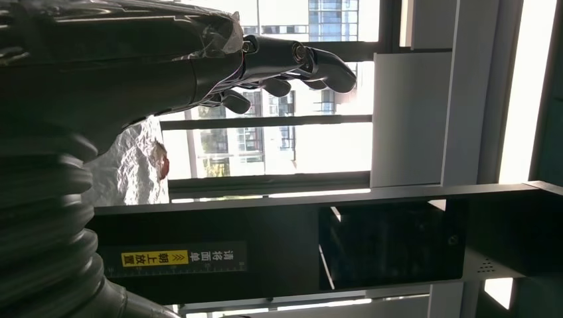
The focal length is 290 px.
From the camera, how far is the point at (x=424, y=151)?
Close to 60.5 in.
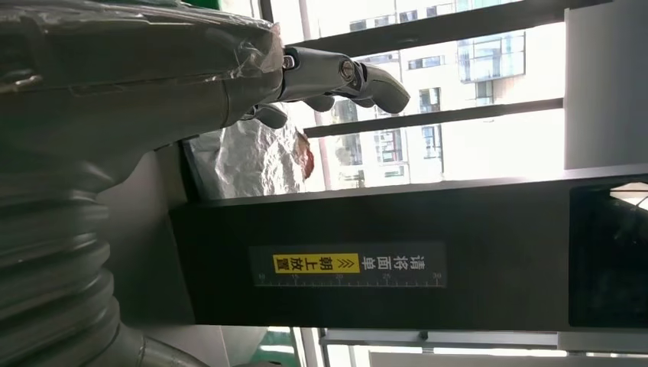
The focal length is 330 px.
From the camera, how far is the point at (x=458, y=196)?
Close to 10.6 in.
